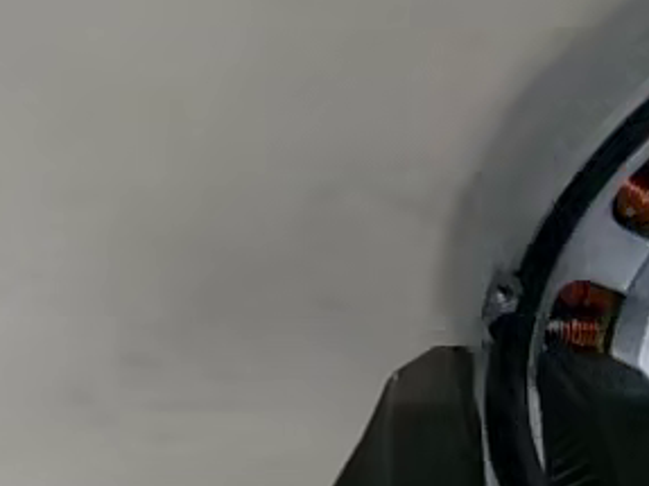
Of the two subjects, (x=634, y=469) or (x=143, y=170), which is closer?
(x=634, y=469)

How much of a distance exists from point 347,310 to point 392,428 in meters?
0.05

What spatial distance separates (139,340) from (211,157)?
27 mm

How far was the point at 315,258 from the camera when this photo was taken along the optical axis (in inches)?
4.82

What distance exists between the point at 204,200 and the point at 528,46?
46mm

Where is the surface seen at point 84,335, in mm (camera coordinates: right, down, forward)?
(-32, 12, 121)

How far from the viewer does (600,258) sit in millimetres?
104

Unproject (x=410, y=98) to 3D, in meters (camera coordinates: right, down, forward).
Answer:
(0.011, -0.019, 0.115)

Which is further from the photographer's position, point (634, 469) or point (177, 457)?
point (177, 457)

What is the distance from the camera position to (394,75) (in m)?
0.11

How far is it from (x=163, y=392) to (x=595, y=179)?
0.06 metres

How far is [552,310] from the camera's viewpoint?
0.11 m

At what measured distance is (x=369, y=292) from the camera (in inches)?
4.91

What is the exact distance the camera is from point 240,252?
0.397 feet

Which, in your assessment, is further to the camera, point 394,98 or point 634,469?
point 394,98

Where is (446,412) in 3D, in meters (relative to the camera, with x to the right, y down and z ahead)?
(0.011, 0.015, 0.076)

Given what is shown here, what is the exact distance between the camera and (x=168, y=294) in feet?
0.40

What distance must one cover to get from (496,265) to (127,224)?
0.156 feet

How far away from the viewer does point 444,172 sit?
11.9 centimetres

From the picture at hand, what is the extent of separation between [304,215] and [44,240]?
3.3cm

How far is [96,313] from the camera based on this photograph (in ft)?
0.40
